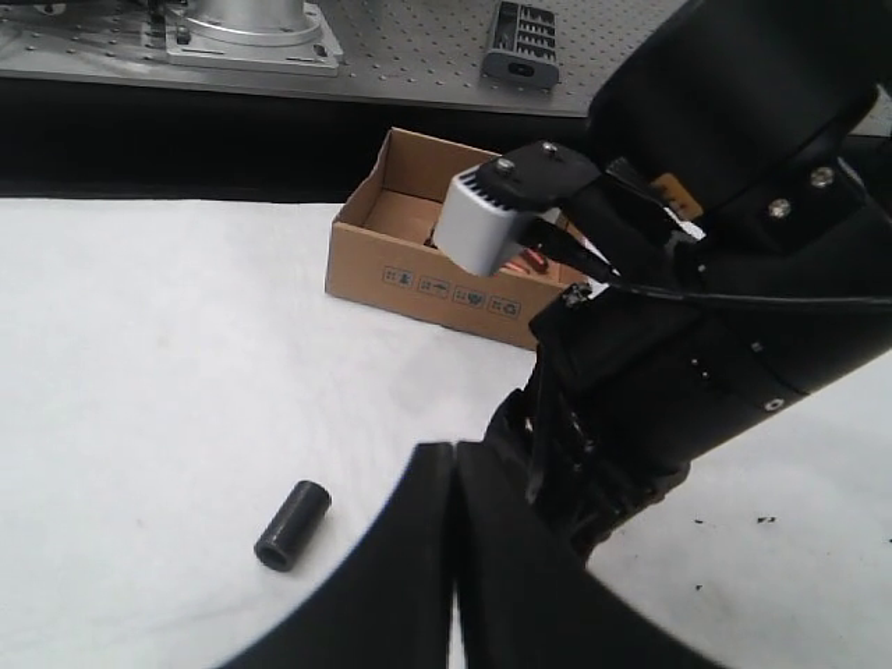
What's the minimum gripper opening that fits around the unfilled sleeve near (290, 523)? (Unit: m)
From the image, the width of the unfilled sleeve near (290, 523) is estimated at 0.018 m.
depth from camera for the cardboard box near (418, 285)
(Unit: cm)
The camera sees the cardboard box near (418, 285) at a depth of 39.7 cm.
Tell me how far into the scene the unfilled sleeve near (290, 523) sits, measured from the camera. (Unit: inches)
The distance between the lens and the unfilled sleeve near (290, 523) is 10.8 in.
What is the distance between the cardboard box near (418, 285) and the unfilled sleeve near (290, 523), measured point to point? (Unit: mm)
Going straight from the cardboard box near (418, 285) to the unfilled sleeve near (290, 523) covers 164 mm.
